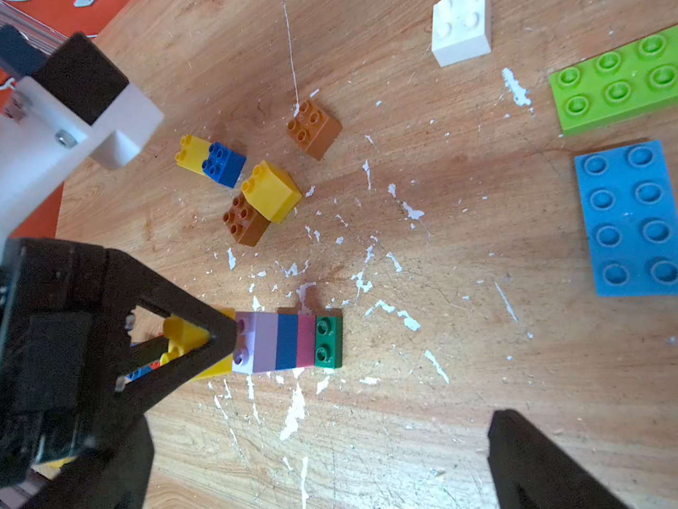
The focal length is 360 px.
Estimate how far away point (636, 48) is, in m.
0.172
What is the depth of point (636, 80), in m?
0.170
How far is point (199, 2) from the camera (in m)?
0.488
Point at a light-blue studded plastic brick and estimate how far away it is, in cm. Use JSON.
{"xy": [633, 224], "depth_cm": 16.0}
